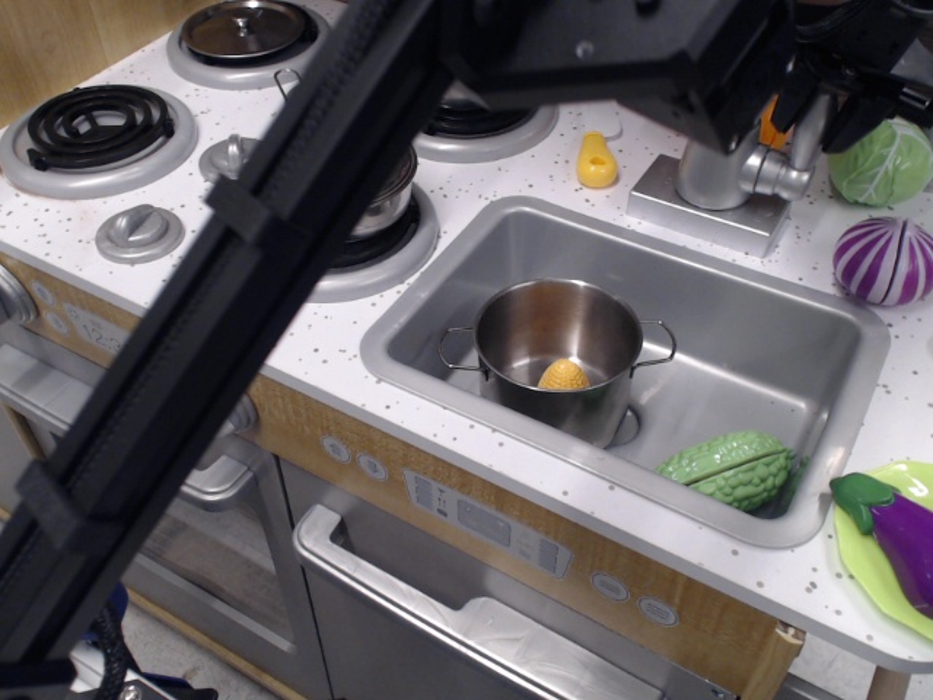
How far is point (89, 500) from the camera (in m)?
0.183
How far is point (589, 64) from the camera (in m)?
0.176
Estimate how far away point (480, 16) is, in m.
0.181
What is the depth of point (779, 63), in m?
0.203
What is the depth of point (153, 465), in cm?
18.9
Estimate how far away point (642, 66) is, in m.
0.171
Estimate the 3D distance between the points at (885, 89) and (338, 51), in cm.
37.8
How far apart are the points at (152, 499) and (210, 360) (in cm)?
3.5
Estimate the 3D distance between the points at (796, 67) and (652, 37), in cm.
33.6
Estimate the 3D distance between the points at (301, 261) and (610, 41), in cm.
7.7
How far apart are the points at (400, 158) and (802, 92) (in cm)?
35.3
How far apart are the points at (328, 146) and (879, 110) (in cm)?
38.4
